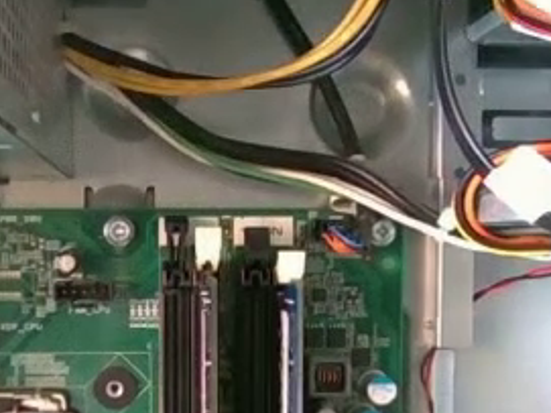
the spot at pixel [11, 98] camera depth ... 13.3 cm
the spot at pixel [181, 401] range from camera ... 21.5 cm
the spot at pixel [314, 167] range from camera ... 22.5 cm
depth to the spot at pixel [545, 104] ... 24.5 cm
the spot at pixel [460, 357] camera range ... 24.6 cm
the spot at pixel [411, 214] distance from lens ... 22.1 cm
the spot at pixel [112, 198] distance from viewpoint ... 22.9 cm
